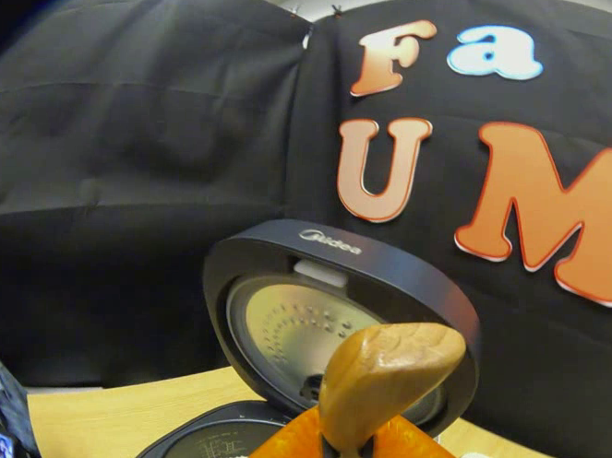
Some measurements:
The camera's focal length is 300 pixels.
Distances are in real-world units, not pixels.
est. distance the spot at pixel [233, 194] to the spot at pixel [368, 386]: 914 mm
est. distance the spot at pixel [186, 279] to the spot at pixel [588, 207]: 1129 mm
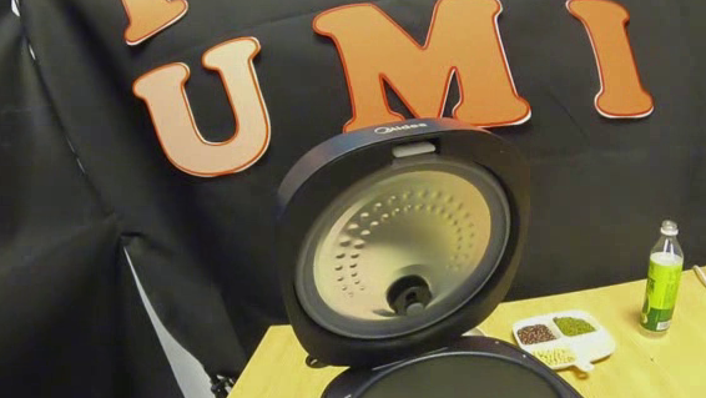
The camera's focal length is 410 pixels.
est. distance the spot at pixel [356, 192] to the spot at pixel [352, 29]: 546 mm
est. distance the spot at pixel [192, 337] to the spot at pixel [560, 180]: 1082 mm
